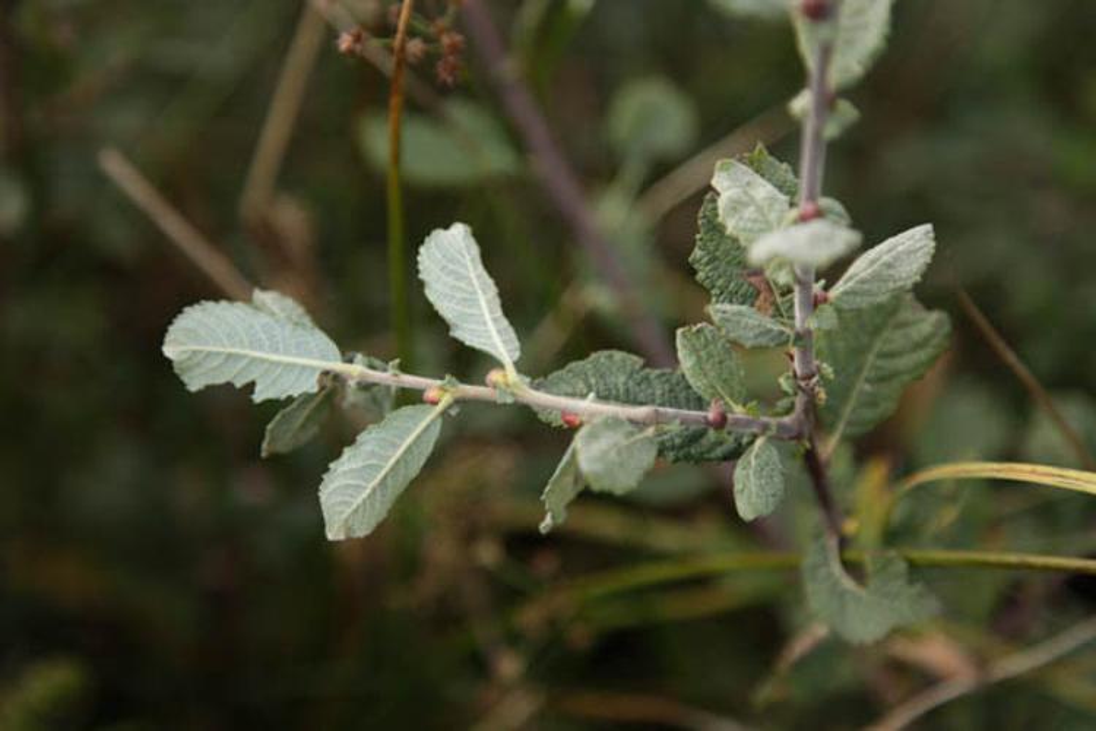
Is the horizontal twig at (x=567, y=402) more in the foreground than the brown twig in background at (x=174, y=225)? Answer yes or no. yes
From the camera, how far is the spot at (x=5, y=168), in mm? approx. 426 millimetres
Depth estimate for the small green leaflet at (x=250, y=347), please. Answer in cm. approx. 25.9 centimetres
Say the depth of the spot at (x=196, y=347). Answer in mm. approx. 258 millimetres
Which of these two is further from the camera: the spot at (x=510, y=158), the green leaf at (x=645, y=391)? the spot at (x=510, y=158)
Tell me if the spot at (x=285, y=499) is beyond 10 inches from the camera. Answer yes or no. yes
